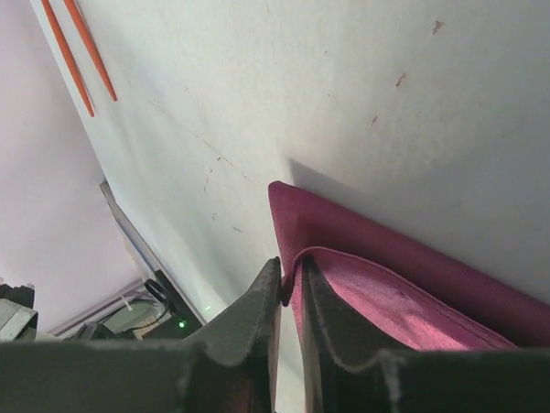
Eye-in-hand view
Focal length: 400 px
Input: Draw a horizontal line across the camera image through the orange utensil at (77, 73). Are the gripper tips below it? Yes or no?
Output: yes
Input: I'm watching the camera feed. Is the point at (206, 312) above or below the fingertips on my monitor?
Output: below
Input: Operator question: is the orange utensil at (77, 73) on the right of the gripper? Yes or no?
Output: no
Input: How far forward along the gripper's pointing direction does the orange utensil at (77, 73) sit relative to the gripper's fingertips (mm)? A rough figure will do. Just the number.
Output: 268
